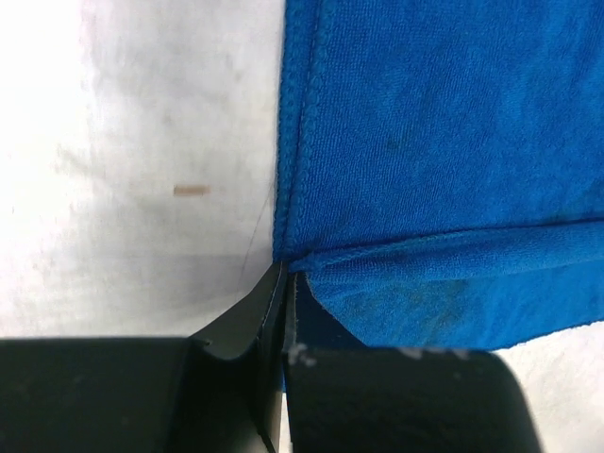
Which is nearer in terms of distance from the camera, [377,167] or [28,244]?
[28,244]

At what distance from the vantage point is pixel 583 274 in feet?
0.77

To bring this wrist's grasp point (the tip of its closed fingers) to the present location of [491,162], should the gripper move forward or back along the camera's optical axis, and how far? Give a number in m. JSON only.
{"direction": "forward", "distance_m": 0.020}

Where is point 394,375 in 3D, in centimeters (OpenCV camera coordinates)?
(0.8, 1.2, 3.1)

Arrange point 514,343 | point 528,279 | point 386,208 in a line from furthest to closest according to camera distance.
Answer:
1. point 514,343
2. point 528,279
3. point 386,208

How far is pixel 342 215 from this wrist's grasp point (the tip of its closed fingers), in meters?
0.03

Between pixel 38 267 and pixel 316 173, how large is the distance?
3.96 inches

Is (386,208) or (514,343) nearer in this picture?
(386,208)

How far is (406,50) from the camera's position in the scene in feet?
0.44

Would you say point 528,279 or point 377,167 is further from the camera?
point 528,279

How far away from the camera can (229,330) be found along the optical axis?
0.08 metres

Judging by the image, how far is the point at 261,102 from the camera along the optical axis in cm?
12.4

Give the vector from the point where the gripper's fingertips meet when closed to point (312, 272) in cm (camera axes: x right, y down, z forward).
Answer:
(1.0, 0.0, 0.3)

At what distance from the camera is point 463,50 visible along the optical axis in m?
0.14

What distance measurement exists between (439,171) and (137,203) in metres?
0.12

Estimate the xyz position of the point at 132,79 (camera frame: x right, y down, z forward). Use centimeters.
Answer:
(-4.9, -4.5, 10.8)

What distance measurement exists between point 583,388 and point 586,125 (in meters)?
0.26

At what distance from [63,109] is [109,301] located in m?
0.07

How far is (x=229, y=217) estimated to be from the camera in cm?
13.7

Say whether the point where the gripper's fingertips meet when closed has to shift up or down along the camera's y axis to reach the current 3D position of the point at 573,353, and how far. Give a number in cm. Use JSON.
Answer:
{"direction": "down", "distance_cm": 7.8}

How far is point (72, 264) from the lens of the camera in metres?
0.12

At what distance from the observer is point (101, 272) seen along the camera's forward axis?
129mm

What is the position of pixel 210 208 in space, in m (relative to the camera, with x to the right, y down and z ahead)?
(-0.032, -0.008, 0.133)

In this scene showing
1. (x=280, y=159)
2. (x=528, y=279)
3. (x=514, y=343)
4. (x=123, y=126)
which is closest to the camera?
(x=123, y=126)

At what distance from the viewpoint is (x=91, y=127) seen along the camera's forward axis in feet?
0.36

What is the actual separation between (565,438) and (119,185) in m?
0.44

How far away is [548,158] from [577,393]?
9.90 inches
